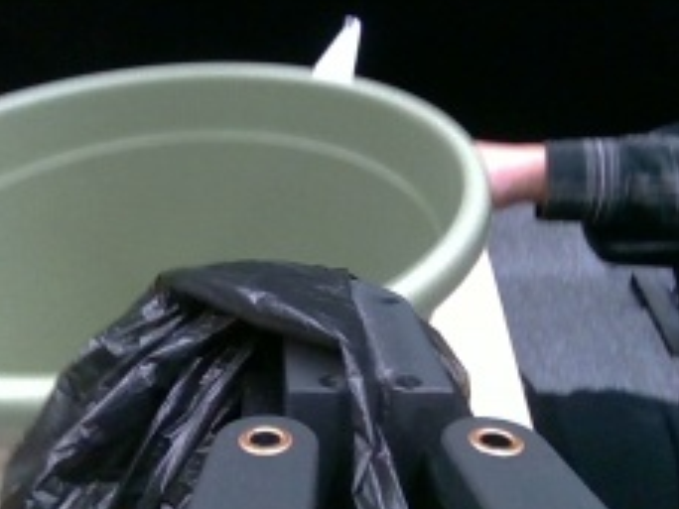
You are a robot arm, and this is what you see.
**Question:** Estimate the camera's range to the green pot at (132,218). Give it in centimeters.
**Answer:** I'd estimate 30.9 centimeters.

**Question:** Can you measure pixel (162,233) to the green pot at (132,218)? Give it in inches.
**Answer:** Around 0.6 inches, point to point.

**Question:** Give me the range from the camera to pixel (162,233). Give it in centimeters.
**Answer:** Somewhere near 31.6 centimeters.

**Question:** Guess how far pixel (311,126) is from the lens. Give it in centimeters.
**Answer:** It's 28.7 centimeters away.

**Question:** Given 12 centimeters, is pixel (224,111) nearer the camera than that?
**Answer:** No

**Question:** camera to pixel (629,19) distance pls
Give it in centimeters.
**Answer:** 129.8 centimeters.

